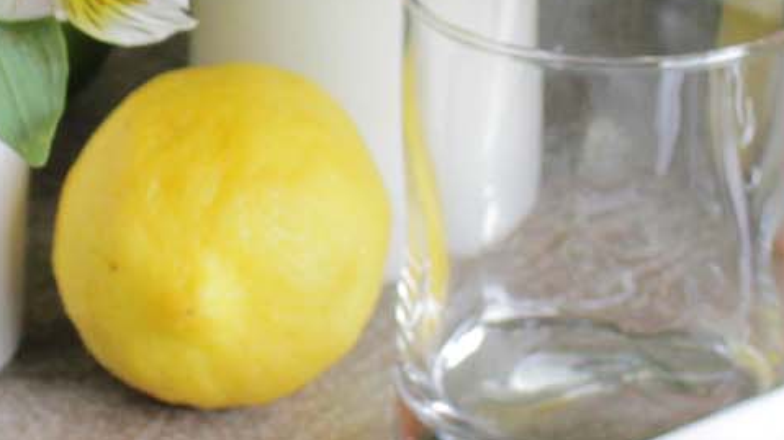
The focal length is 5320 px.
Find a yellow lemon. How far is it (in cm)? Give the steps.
Pixel: (221, 234)
Endpoints: (151, 396), (295, 72)
Span in pixels = √((295 - 151)² + (396 - 72)²) = 355 px
True span ≈ 7.7 cm
Distance from the camera = focal length × true span / span in pixels = 5320 × 7.7 / 355 = 115.4 cm
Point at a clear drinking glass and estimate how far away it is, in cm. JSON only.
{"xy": [599, 185], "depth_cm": 114.4}
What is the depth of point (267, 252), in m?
1.147
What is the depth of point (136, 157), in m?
1.155
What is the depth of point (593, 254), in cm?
116.5
